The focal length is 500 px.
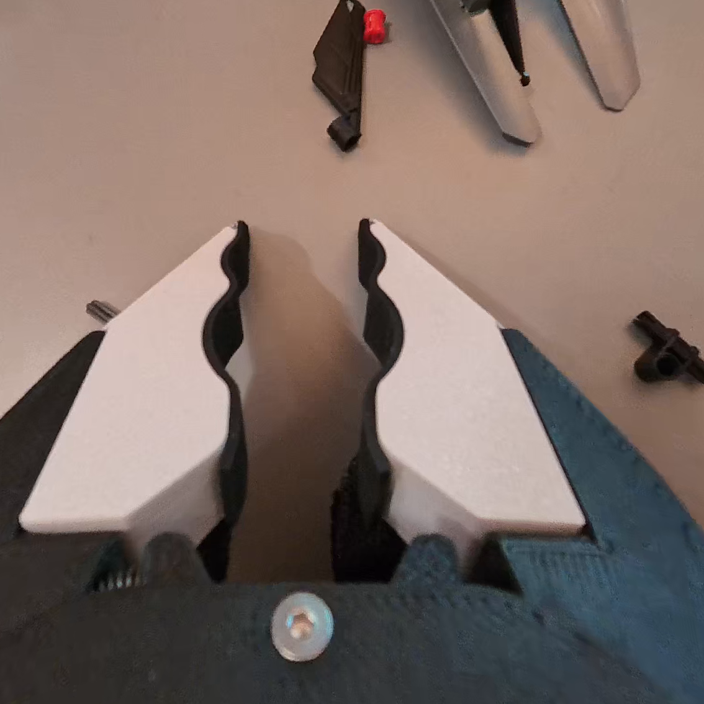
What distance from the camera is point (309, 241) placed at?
0.150 m

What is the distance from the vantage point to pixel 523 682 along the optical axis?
0.052 meters

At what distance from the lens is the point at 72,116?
0.487ft

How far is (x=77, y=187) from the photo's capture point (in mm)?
147

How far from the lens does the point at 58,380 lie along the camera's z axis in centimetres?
8.0

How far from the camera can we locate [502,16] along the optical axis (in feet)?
0.483

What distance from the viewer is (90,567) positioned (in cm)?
5.9

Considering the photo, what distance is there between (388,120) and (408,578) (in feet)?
0.450

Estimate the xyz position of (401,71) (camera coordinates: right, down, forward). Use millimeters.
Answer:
(16, -94, 156)

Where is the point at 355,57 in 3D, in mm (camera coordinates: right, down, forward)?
(1, -97, 151)

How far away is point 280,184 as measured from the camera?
0.495ft

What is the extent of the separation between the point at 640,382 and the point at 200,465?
5.14 inches

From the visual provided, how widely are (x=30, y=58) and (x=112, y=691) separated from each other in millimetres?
188

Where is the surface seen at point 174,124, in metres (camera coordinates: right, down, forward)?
(-0.059, -0.076, 0.150)

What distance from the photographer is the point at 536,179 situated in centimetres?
15.5
